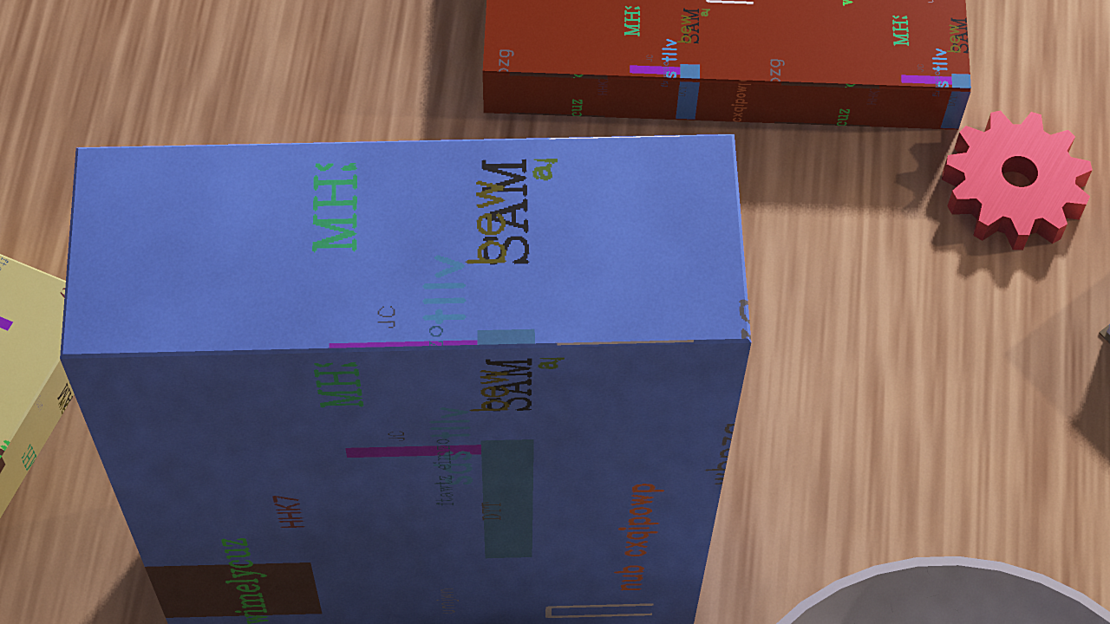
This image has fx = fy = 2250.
Tell me the distance from the viewpoint to the box at pixel (413, 373). The camera is 0.550 meters from the box at pixel (413, 373).
Does the gear at pixel (1008, 200) lie beyond 2 meters of the camera? no
Determine whether pixel (207, 66) is positioned at a distance of less than 0.56 meters from the camera. no
I'd like the distance from the camera to pixel (561, 490). 0.619 meters.
I want to know how far pixel (82, 117) is from the camera. Close to 0.827 meters.
